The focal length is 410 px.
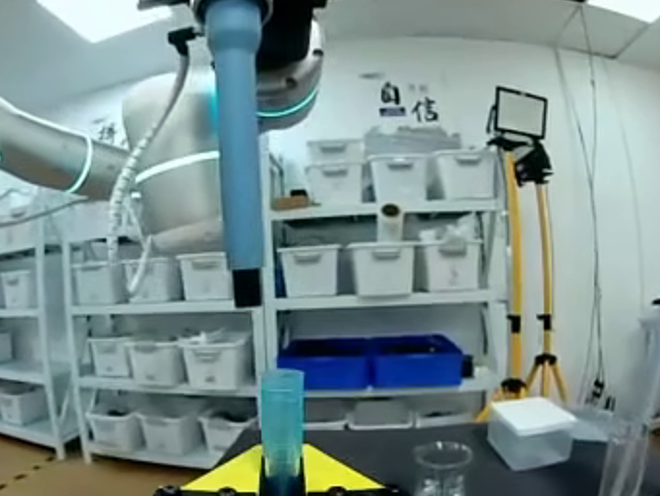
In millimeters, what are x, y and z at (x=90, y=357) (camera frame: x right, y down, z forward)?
(-1571, 687, 2279)

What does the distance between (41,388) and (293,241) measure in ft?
6.999

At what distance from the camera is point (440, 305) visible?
2340 millimetres

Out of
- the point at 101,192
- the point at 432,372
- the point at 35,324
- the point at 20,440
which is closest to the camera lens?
the point at 101,192

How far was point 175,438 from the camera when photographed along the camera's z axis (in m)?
1.864

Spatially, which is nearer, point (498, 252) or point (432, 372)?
point (432, 372)

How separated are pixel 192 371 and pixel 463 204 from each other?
149.1 cm

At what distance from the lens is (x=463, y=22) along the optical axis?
2.271 m

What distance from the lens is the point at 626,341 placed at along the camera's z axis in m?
2.164

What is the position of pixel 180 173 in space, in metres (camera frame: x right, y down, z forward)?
(-0.133, -0.071, 0.351)

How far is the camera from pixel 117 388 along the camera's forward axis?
1912 millimetres

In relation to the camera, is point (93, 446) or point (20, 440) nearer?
point (93, 446)

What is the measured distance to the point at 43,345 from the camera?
1.924 meters

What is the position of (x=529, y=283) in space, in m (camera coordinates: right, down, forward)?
(1.200, 0.179, 2.240)

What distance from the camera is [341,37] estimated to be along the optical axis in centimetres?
249.6

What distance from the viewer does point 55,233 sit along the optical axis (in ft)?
6.965

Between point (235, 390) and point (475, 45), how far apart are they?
2.610 m

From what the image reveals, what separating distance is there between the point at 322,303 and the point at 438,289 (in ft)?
1.773

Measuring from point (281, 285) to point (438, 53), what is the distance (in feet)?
6.066

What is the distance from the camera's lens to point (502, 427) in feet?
1.714

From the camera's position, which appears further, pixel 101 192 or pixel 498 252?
pixel 498 252

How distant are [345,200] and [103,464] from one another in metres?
2.053

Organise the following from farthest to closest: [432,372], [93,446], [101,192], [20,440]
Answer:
[20,440], [93,446], [432,372], [101,192]
